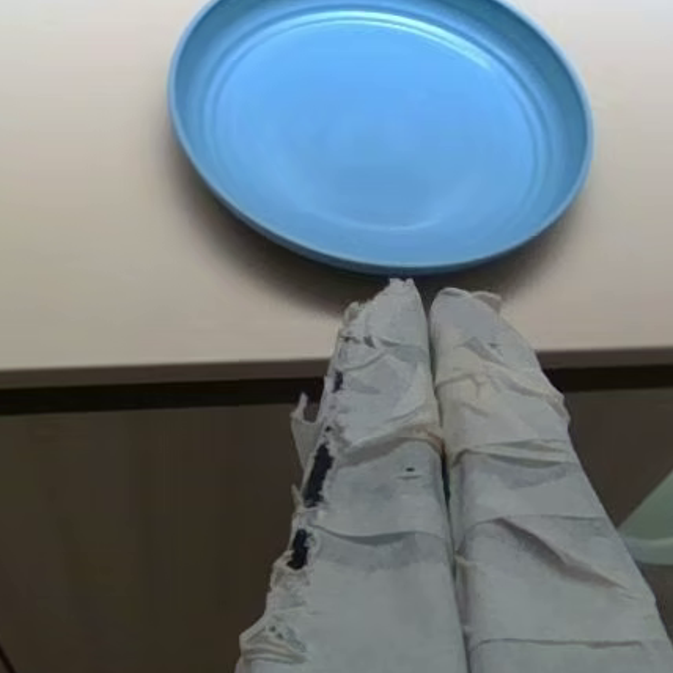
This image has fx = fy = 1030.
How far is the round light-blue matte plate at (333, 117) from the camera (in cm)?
48.6
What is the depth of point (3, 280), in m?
0.43
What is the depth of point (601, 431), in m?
0.52
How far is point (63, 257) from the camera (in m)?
0.44
